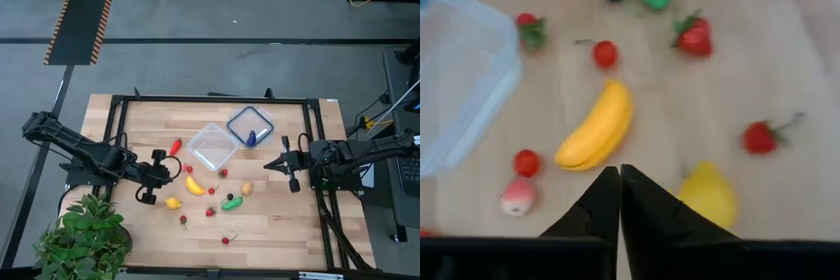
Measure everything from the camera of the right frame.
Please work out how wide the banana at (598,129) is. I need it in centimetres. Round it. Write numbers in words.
Four centimetres.

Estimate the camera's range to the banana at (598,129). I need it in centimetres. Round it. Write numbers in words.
Twenty-five centimetres.

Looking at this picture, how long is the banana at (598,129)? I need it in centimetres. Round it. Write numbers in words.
Nine centimetres.

